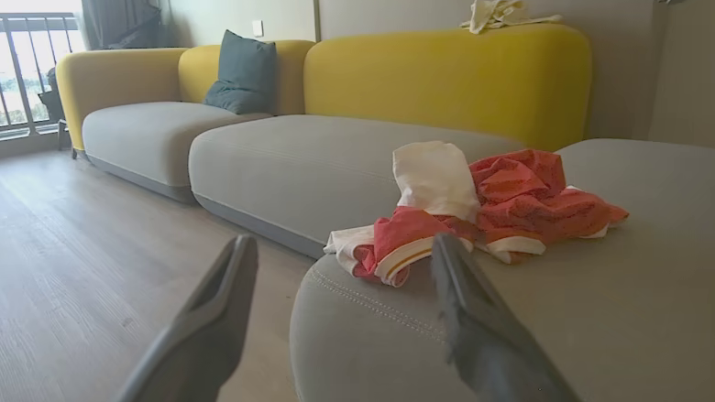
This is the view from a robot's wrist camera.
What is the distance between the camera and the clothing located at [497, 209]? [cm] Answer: 53.9
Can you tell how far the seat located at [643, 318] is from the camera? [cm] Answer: 43.2
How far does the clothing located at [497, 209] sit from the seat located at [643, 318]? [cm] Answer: 18.7
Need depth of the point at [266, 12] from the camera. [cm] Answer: 215.0
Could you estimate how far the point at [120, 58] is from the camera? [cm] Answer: 226.7
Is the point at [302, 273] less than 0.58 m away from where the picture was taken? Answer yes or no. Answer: No.
